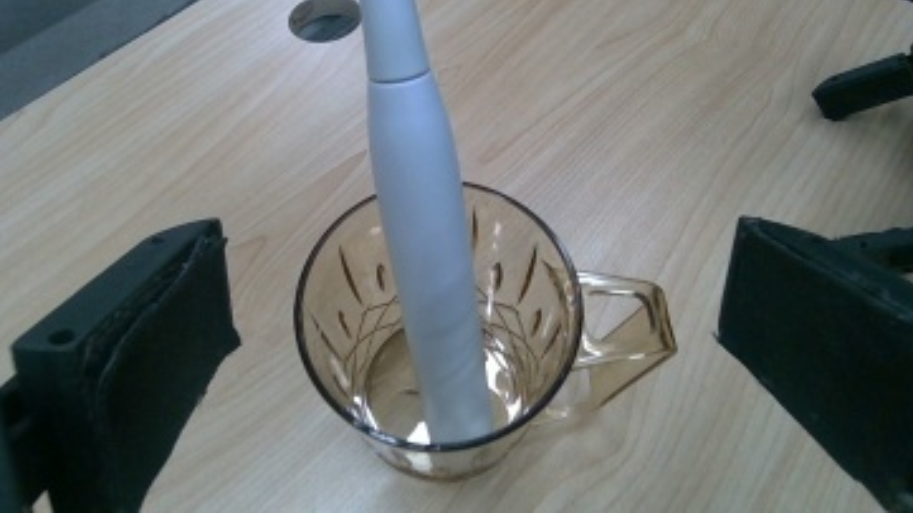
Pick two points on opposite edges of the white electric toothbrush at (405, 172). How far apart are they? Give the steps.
Real span ≈ 2.2 cm
Edge pixels: (376, 178), (458, 164)
Apparent span = √((458 - 376)² + (178 - 164)²) = 83 px
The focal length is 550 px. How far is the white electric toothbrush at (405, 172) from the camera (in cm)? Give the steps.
Distance from the camera = focal length · real span / apparent span = 550 · 2.2 / 83 = 14.6 cm
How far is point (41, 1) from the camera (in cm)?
135.2
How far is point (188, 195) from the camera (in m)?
0.294
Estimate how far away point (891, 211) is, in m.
0.267
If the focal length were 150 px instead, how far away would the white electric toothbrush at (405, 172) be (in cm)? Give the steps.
Distance from the camera = focal length · real span / apparent span = 150 · 2.2 / 83 = 4.0 cm
